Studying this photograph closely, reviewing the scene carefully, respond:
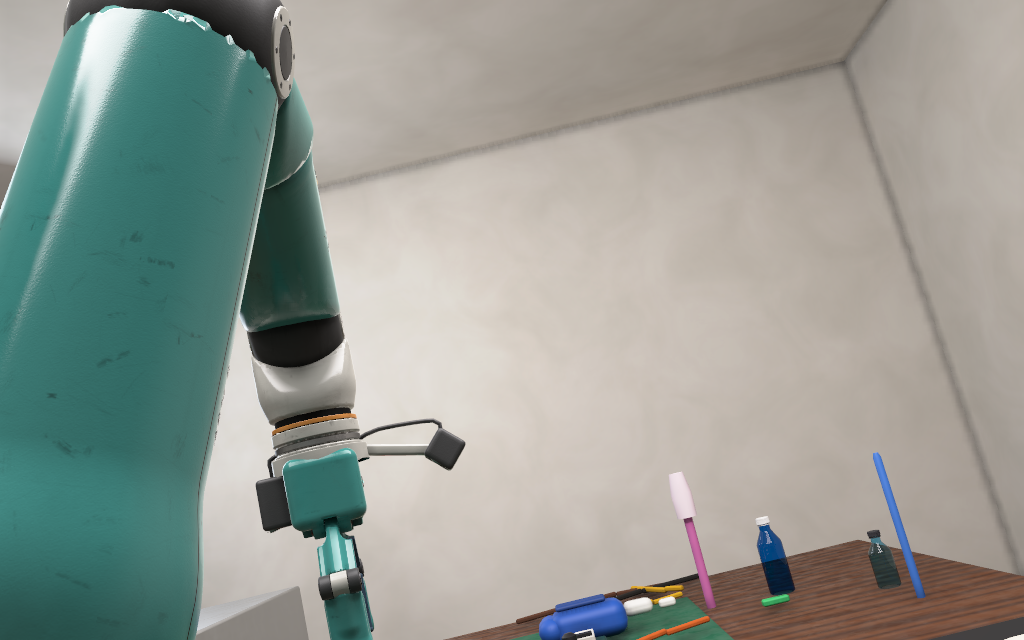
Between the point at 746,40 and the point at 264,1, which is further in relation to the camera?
the point at 746,40

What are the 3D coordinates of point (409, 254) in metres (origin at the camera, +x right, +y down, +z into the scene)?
(-0.435, -0.278, 3.450)

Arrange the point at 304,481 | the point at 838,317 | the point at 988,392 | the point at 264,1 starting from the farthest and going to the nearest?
the point at 838,317
the point at 988,392
the point at 304,481
the point at 264,1

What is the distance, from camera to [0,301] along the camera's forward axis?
0.847 feet

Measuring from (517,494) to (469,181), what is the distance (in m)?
1.33

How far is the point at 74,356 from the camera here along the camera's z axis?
0.823 ft

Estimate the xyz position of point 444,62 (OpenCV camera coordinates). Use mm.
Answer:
(-228, -871, 2752)

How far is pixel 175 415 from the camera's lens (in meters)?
0.27

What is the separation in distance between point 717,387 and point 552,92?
4.411 feet

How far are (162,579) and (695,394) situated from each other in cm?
316.8

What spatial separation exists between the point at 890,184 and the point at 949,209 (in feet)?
1.37

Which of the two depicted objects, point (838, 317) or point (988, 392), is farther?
point (838, 317)

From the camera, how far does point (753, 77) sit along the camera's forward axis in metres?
3.47

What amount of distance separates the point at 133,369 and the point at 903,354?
3.47 metres

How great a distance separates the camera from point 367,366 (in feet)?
11.06

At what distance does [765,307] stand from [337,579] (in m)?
3.05

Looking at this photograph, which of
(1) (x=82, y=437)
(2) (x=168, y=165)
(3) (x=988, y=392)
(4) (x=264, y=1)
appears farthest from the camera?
(3) (x=988, y=392)

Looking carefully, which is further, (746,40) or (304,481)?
(746,40)

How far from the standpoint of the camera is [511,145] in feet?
11.55

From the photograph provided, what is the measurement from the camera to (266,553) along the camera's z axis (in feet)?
10.66

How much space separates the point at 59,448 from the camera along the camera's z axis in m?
0.24

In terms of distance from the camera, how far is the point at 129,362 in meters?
0.26

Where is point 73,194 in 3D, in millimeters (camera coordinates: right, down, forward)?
(-148, -42, 274)
